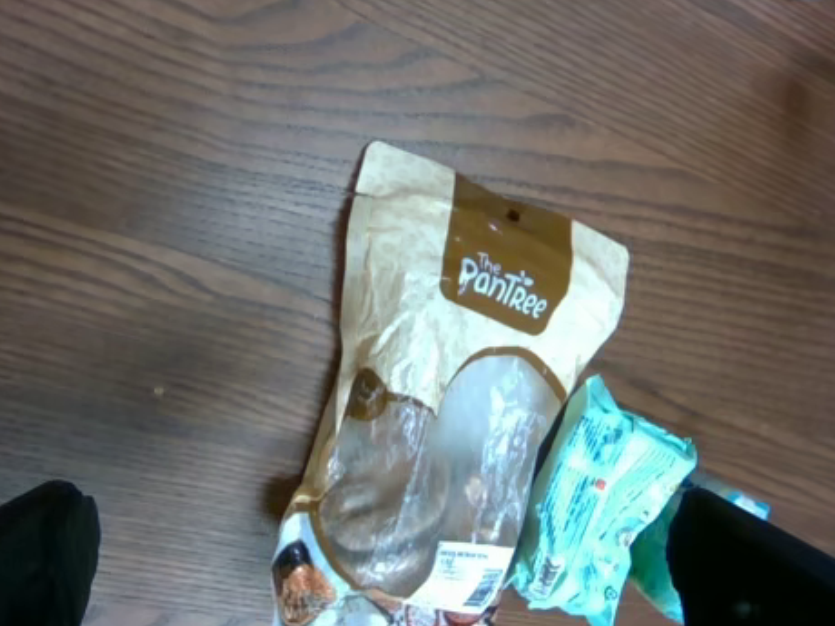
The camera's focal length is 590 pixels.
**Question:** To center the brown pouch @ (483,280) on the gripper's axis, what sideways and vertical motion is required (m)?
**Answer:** 0.049 meters to the right and 0.033 meters down.

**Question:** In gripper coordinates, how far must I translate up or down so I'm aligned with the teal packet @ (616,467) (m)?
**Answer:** 0.131 meters down.

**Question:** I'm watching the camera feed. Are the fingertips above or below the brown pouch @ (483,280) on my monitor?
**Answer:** Below.

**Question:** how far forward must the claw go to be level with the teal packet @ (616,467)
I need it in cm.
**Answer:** 16.0 centimeters.

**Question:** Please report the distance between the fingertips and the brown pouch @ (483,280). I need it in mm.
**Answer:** 181 millimeters.

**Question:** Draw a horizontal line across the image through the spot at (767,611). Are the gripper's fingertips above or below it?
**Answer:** Above.

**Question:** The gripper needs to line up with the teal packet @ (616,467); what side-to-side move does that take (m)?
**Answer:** 0.122 meters to the right.

